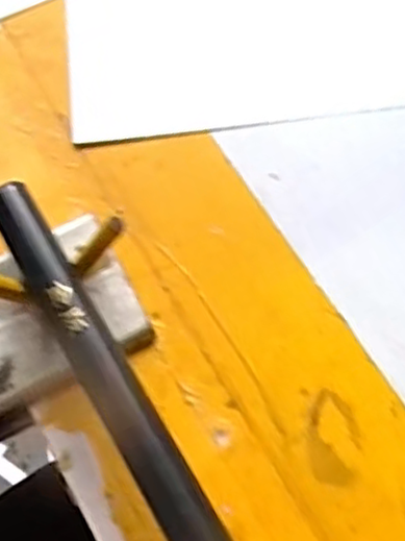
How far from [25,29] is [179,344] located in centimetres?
16.4

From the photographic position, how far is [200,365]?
0.263m

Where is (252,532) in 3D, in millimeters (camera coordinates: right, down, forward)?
(17, 86, 240)

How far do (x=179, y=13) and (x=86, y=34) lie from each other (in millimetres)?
48

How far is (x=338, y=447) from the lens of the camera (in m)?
0.251

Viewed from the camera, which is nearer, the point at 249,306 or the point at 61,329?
the point at 61,329

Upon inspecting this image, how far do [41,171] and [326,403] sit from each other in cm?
14.6

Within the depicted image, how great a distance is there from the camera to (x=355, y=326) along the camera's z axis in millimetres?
267

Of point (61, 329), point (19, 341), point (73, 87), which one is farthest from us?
point (73, 87)

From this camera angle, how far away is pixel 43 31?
0.323 m

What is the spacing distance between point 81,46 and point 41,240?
0.121m

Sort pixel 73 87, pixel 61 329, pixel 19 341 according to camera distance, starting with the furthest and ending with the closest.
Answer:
pixel 73 87, pixel 19 341, pixel 61 329

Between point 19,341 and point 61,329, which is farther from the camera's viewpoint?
point 19,341

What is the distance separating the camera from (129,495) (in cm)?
24.7

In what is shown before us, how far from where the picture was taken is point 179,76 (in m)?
0.345

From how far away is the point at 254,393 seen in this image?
0.847 feet

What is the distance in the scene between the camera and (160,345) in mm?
266

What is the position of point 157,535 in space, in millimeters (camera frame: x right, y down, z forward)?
(-15, 88, 241)

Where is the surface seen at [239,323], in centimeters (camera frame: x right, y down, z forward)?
(1.4, 2.0, 26.8)

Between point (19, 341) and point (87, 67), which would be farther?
point (87, 67)

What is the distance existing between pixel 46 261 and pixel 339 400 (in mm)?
113

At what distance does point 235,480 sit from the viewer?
247mm

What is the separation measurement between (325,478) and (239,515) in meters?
0.032
